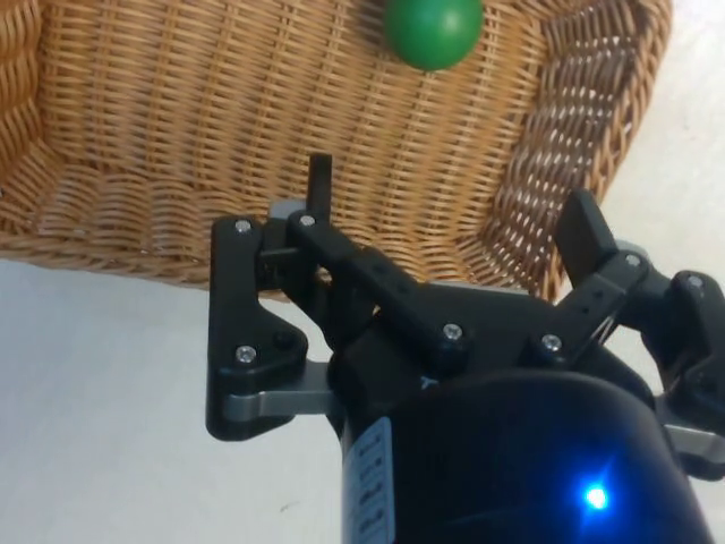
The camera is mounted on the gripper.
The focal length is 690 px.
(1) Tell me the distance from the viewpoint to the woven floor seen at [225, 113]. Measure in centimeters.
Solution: The distance from the camera to the woven floor seen at [225, 113] is 34.2cm.
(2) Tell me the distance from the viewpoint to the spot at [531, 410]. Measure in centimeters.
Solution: The distance from the camera to the spot at [531, 410] is 11.3cm.
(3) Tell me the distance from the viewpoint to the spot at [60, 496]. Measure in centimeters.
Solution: The distance from the camera to the spot at [60, 496] is 46.9cm.
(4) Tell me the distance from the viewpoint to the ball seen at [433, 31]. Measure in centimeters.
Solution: The distance from the camera to the ball seen at [433, 31] is 29.9cm.
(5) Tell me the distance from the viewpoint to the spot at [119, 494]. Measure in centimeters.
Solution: The distance from the camera to the spot at [119, 494] is 47.6cm.
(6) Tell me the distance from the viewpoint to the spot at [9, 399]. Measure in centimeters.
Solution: The distance from the camera to the spot at [9, 399] is 42.1cm.
